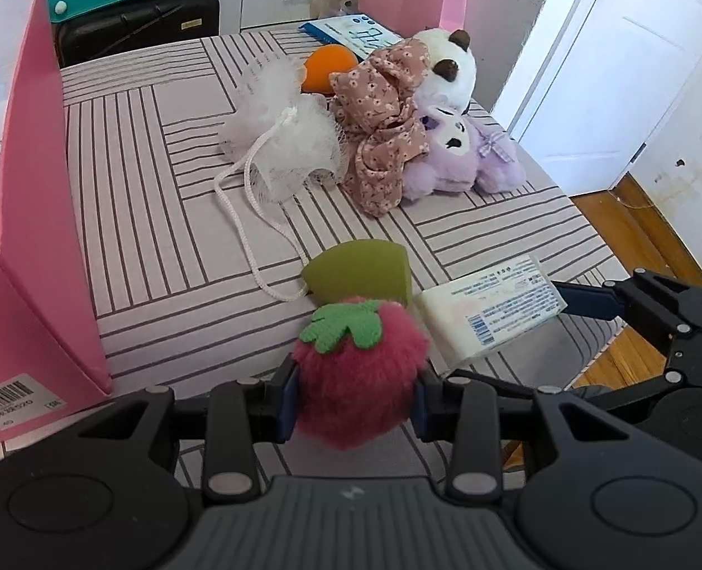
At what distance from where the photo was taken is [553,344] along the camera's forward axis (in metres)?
0.226

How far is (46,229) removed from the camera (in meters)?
0.120

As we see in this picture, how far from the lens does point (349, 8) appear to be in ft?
3.249

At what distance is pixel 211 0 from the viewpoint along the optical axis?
681 millimetres

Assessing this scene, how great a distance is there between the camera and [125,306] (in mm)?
183

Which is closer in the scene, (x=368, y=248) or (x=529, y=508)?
(x=529, y=508)

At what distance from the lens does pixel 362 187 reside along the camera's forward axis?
0.775ft

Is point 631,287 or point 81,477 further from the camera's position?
point 631,287

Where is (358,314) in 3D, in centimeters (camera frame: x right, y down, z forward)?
(0.2, 0.9, 13.3)

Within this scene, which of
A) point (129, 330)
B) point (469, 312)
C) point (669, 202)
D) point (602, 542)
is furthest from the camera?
point (669, 202)

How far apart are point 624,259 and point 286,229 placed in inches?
56.98

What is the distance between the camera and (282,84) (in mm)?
222

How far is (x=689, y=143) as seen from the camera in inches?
43.14

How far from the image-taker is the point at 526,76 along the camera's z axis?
743 millimetres

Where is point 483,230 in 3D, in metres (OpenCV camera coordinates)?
(0.087, -0.035, 0.263)

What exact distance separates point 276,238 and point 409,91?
11.6cm

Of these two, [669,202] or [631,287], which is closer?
[631,287]

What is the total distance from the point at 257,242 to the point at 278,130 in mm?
63

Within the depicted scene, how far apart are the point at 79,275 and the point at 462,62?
28.5 centimetres

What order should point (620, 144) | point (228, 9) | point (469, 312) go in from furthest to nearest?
point (620, 144)
point (228, 9)
point (469, 312)

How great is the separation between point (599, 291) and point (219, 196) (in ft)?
0.733

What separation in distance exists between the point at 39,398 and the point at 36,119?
11.5 centimetres

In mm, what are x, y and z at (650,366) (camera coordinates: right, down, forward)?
(928, 265, 1034)
